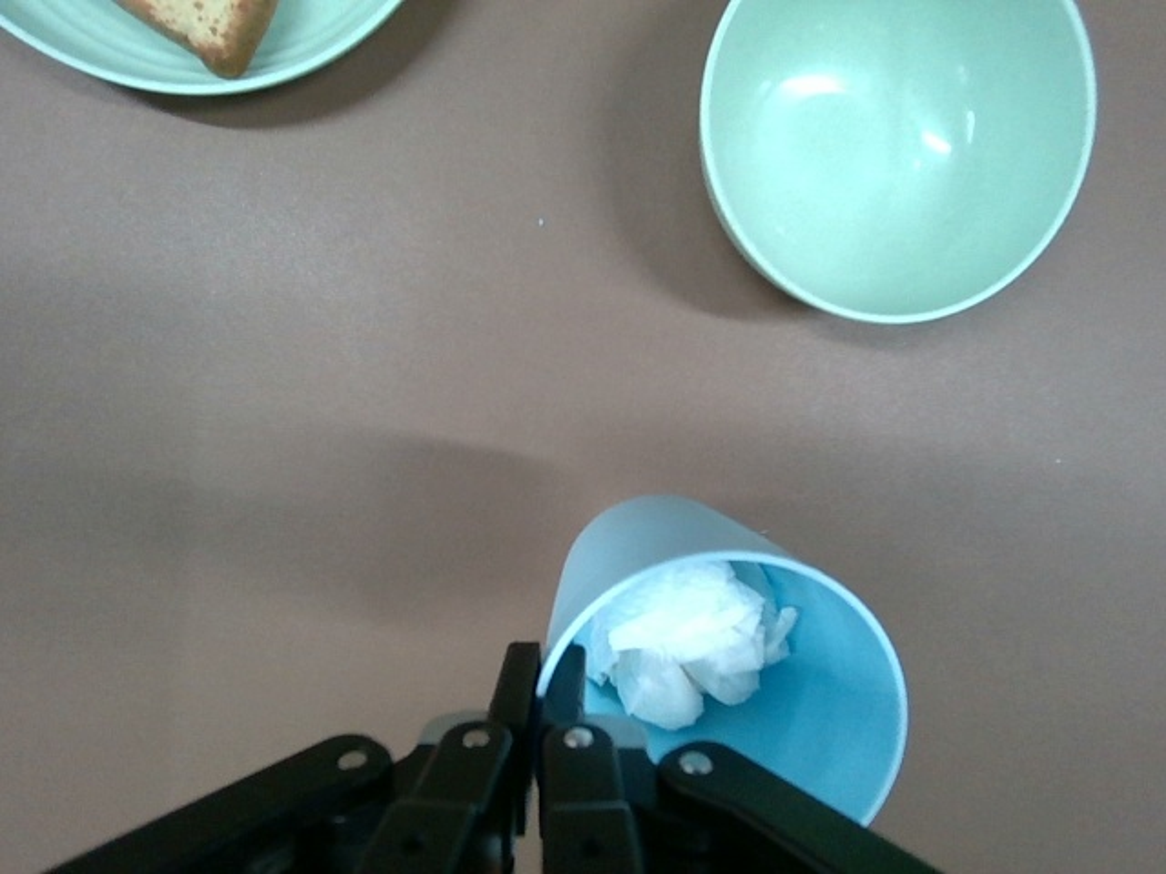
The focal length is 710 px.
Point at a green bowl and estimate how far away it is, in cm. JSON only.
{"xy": [897, 153], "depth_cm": 27.6}
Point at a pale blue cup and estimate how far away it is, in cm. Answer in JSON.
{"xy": [829, 701], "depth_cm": 16.2}
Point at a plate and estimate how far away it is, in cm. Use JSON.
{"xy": [306, 48], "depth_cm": 25.9}
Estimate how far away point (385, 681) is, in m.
0.30
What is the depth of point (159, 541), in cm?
28.8
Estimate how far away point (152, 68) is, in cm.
25.4
